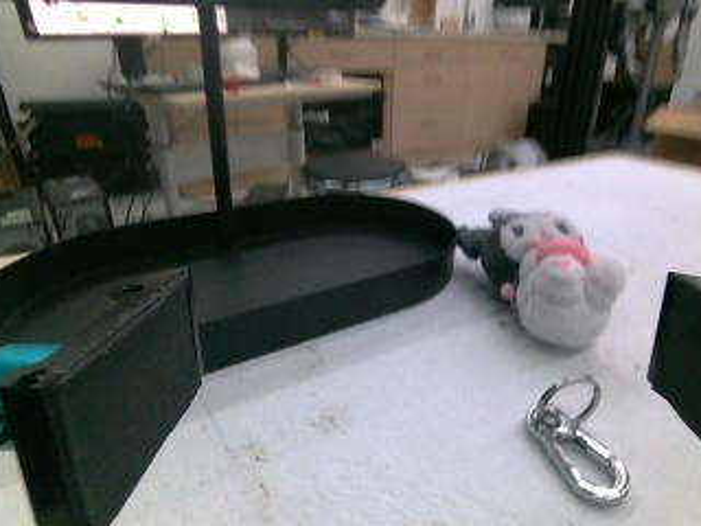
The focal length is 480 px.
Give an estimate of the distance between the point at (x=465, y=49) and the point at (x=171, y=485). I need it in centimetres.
339.6 centimetres

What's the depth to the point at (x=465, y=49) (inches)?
122.6 inches

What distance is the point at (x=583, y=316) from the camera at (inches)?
9.3 inches

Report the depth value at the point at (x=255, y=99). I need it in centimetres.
137.7 centimetres

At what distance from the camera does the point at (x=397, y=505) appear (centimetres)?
17.5 centimetres

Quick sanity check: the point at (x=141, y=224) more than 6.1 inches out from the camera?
Yes

